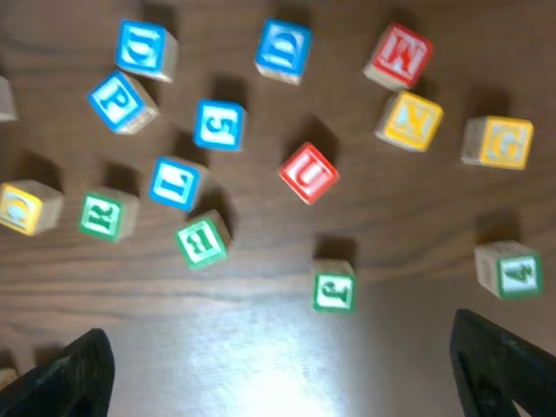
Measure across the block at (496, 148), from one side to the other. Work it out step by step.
Physical size: about 3.2 cm
Edges: (494, 167), (500, 117)
Size in pixels = sqrt((500 - 494)^2 + (167 - 117)^2) = 50 px
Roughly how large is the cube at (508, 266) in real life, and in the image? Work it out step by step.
Physical size: about 4.3 cm
Edges: (505, 241), (512, 298)
Size in pixels = sqrt((512 - 505)^2 + (298 - 241)^2) = 57 px
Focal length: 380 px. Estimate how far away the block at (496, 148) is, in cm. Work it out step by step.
Depth = focal length * physical size / size in pixels = 380 * 3.2 / 50 = 24.3 cm
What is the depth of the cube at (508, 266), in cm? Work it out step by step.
Depth = focal length * physical size / size in pixels = 380 * 4.3 / 57 = 28.7 cm
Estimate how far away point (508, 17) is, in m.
0.268
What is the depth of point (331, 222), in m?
0.298
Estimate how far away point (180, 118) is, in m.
0.291
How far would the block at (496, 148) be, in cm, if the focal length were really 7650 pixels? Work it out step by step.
Depth = focal length * physical size / size in pixels = 7650 * 3.2 / 50 = 489.6 cm
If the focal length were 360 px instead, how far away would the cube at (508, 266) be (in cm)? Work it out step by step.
Depth = focal length * physical size / size in pixels = 360 * 4.3 / 57 = 27.2 cm
